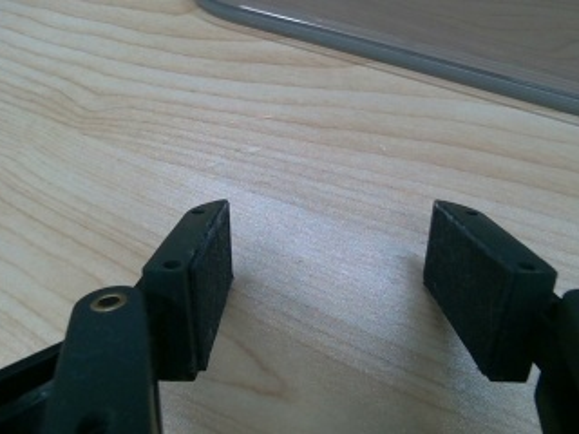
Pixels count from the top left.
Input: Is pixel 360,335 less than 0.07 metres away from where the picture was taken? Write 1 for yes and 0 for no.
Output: 0
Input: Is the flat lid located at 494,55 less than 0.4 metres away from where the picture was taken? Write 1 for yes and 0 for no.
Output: 1
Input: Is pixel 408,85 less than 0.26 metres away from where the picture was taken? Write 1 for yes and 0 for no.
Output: 1
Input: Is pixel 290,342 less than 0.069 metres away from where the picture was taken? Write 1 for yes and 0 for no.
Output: 0
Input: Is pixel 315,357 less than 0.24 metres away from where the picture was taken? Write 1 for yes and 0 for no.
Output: 1
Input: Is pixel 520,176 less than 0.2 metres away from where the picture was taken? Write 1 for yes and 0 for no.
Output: 1
